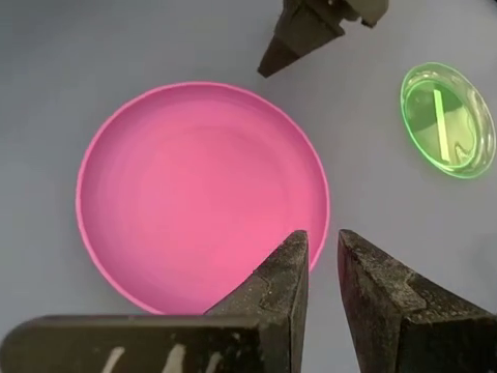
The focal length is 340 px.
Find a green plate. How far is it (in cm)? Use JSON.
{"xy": [446, 118], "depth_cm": 42.1}
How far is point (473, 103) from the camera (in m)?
0.45
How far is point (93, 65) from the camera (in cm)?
27.1
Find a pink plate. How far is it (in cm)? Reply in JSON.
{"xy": [203, 185], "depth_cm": 27.0}
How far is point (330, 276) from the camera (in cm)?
30.0
